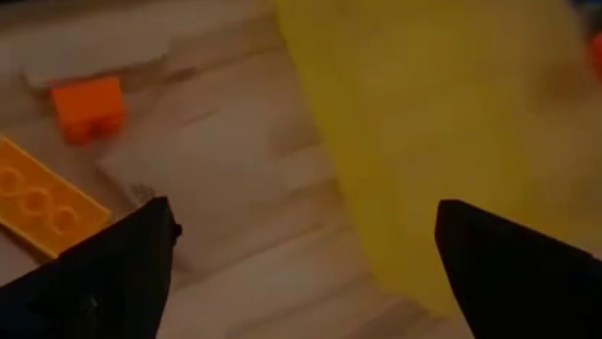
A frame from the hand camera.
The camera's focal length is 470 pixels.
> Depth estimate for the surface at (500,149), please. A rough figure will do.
37 cm
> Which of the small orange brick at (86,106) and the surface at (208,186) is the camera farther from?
The surface at (208,186)
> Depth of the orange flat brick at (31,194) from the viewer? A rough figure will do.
22 cm
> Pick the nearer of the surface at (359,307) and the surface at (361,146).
The surface at (361,146)
